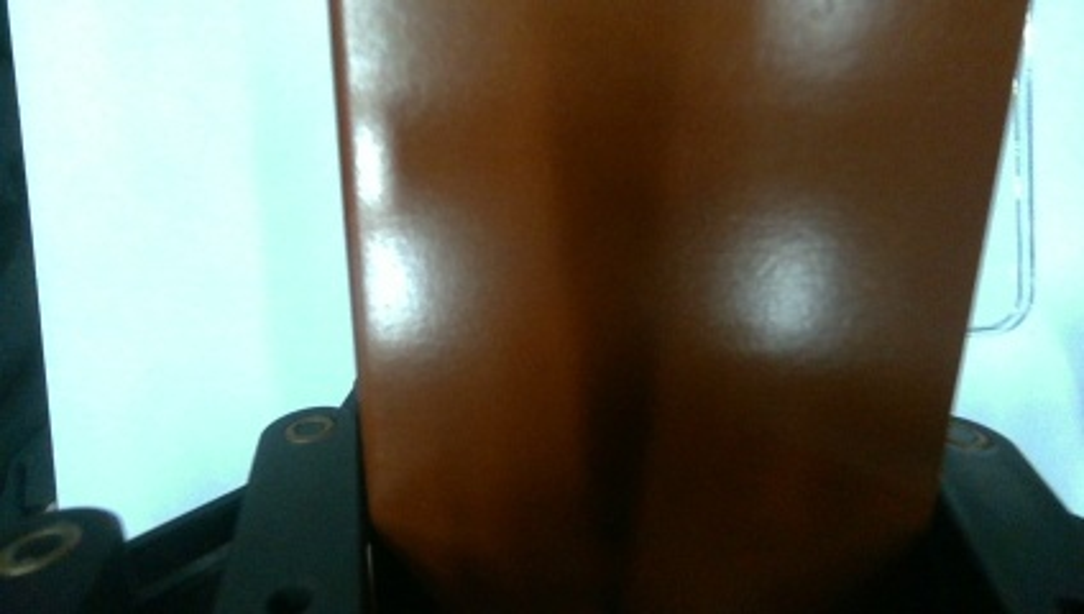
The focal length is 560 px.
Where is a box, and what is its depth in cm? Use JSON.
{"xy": [665, 295], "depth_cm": 5.6}
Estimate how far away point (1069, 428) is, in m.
0.238
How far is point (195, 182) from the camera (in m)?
0.214
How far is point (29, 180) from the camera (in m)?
0.211
